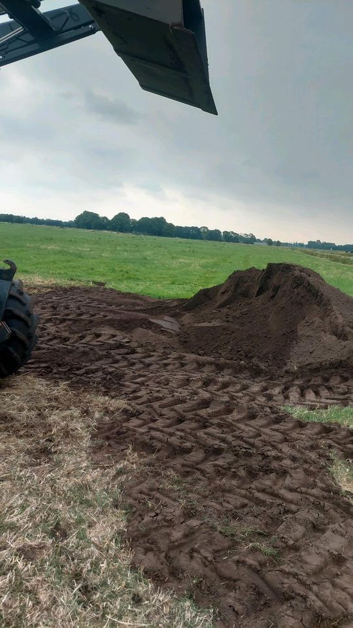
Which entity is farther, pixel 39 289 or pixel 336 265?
pixel 336 265

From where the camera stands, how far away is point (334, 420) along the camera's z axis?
17.2 feet

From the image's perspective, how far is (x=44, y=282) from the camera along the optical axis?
1544 centimetres

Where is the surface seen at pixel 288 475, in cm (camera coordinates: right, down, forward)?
(94, 135, 385)

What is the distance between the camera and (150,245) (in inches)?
1655

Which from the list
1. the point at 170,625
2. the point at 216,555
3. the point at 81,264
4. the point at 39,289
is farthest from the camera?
the point at 81,264

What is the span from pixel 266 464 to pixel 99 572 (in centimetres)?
192

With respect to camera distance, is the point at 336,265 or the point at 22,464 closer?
the point at 22,464

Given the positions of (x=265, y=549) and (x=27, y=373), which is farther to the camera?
(x=27, y=373)

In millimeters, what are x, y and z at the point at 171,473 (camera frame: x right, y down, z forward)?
(-40, 1295, 3713)

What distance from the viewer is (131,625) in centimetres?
221

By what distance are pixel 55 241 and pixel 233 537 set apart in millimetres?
37918

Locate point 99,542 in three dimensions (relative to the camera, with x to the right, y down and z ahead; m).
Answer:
(-0.47, 1.39, 2.79)

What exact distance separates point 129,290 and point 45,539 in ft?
40.8

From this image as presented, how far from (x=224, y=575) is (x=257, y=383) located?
4.19 m

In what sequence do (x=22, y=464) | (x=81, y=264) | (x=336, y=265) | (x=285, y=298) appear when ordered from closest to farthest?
(x=22, y=464) → (x=285, y=298) → (x=81, y=264) → (x=336, y=265)

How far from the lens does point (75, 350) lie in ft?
24.6

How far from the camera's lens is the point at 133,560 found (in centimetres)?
271

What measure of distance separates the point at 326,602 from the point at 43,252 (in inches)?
1009

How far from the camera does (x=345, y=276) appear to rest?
28203mm

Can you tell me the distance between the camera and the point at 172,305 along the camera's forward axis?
11914 millimetres

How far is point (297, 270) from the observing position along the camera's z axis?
10.1 metres

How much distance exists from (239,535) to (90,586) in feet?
3.46
